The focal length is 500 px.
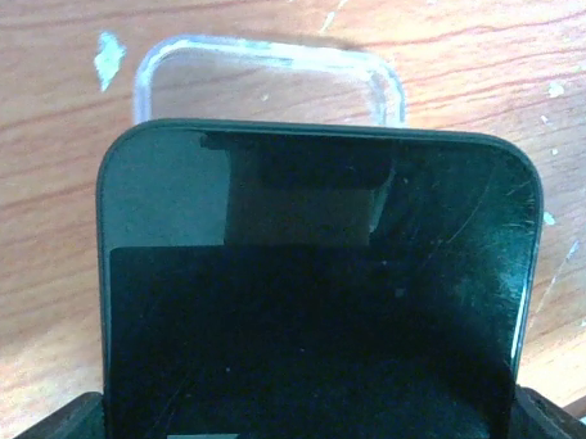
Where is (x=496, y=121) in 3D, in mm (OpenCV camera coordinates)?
(70, -33, 172)

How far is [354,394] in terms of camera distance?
8.3cm

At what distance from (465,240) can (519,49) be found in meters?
0.122

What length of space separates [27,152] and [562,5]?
0.181 m

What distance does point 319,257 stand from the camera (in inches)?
3.17

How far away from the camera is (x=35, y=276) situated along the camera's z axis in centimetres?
12.4

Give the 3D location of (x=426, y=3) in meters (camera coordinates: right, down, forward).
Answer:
(0.042, -0.068, 0.160)

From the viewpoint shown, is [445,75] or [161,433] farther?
[445,75]

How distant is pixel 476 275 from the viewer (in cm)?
8.2

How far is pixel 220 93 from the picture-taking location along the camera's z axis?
13.8 centimetres

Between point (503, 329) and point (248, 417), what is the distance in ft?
0.149

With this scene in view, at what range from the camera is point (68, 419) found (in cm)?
7.8

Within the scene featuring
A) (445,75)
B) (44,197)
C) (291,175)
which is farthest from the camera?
(445,75)

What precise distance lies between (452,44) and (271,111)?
6.7cm

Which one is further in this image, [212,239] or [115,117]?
[115,117]

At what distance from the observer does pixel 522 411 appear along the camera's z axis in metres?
0.081

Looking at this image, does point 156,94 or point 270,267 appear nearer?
point 270,267

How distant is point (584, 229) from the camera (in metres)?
0.189

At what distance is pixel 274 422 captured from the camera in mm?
84

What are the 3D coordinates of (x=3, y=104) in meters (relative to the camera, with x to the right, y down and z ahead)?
(-0.069, -0.027, 0.120)

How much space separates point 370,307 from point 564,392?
5.99 inches

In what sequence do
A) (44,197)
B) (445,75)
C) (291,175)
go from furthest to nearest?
1. (445,75)
2. (44,197)
3. (291,175)
